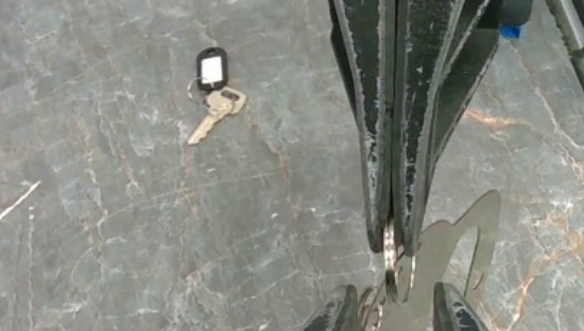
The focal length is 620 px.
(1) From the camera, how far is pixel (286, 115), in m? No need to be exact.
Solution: Maybe 0.44 m.
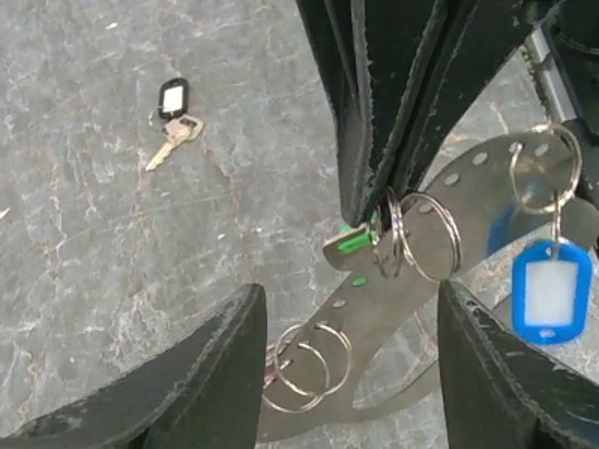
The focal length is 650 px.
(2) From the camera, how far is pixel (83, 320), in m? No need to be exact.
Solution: Maybe 0.39 m.
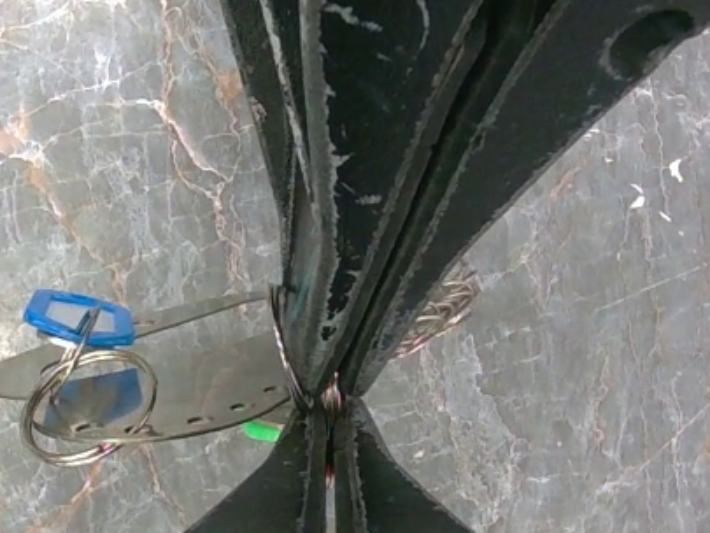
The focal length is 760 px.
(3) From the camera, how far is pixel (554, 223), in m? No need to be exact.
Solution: Maybe 0.35 m.
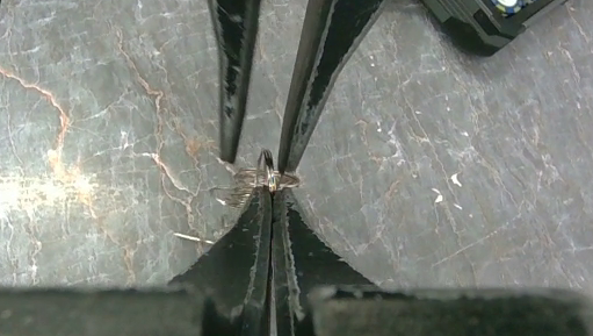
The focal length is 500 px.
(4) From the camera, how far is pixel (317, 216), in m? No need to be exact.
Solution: Maybe 0.37 m.
